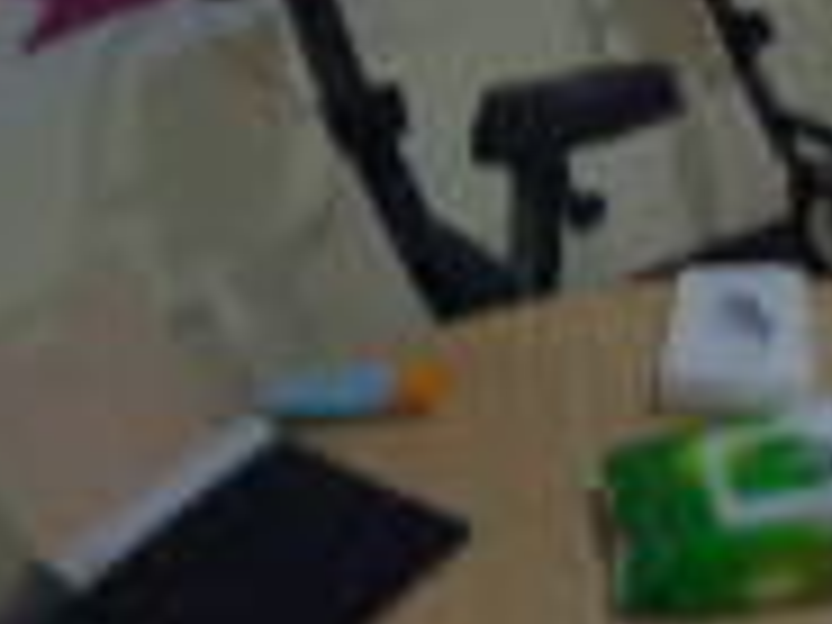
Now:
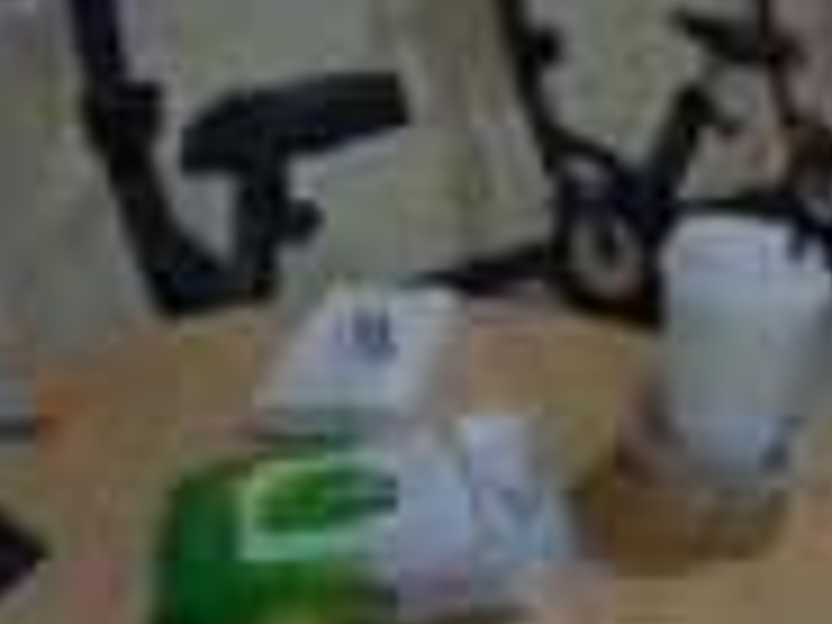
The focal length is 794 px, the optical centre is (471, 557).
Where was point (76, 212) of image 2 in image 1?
[318, 216]
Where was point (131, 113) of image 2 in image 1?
[371, 114]
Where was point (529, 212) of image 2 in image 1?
[760, 194]
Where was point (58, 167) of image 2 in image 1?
[293, 172]
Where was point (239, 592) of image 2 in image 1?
[726, 555]
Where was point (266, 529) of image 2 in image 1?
[738, 494]
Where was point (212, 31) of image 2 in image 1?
[427, 33]
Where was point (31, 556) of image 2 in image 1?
[452, 535]
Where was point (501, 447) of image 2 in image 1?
out of view
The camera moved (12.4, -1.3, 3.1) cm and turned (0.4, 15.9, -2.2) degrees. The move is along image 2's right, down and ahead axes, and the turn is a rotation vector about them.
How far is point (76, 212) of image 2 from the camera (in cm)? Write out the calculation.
Same point in image 1: (318, 216)
Lens distortion: too large to triangulate
Depth ≈ 160.5 cm
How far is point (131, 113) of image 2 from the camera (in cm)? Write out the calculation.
Same point in image 1: (371, 114)
Lens distortion: too large to triangulate
Depth ≈ 115.7 cm
